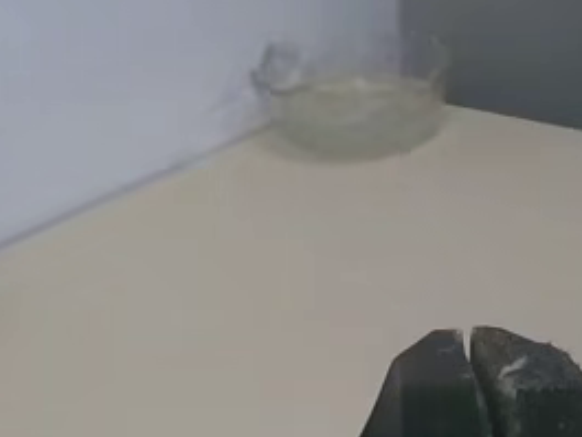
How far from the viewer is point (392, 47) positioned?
852 millimetres

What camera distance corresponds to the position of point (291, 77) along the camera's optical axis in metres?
0.81

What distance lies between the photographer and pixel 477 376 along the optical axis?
0.262 ft

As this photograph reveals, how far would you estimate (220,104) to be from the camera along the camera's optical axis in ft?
2.50

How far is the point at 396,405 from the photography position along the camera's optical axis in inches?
3.01

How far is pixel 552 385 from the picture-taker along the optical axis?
75mm

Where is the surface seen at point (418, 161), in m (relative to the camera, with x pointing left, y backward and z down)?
(-0.102, -0.689, -0.045)

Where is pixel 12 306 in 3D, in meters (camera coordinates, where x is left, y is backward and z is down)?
(0.167, -0.552, 0.054)

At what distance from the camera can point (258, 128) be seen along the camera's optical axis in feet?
2.60

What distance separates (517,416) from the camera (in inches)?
2.77

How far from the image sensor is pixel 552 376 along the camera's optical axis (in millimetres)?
76
